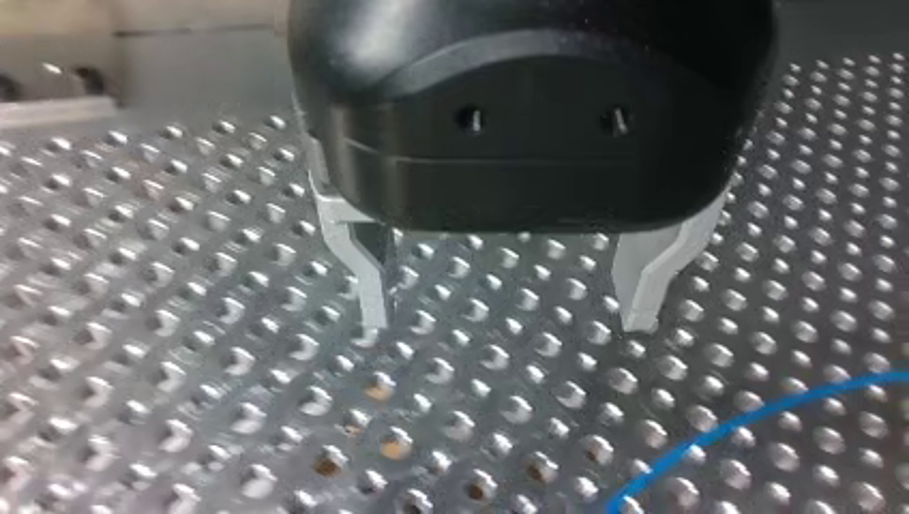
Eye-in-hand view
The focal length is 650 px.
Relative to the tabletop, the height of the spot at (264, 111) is 0.0 centimetres.
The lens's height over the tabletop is 18.8 centimetres.
